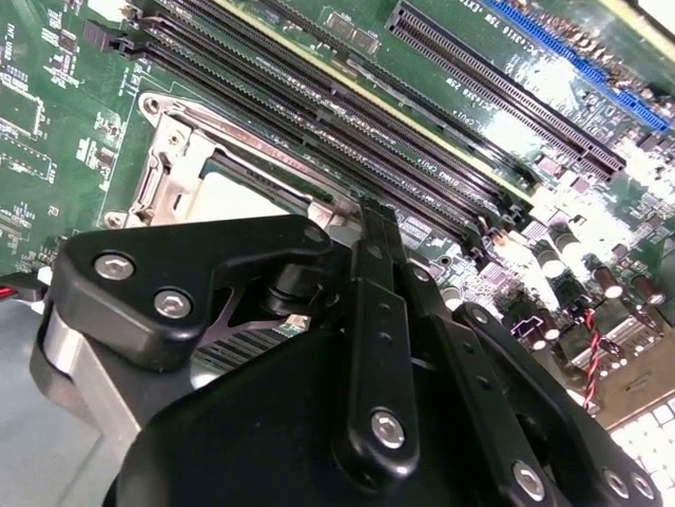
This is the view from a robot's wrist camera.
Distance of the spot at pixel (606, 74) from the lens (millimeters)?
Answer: About 112 millimeters.
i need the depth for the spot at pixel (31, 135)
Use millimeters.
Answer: About 160 millimeters.
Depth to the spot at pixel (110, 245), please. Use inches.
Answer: About 3.1 inches.
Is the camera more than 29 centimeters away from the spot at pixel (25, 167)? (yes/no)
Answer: No.
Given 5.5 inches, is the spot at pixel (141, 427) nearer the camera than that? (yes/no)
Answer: Yes.
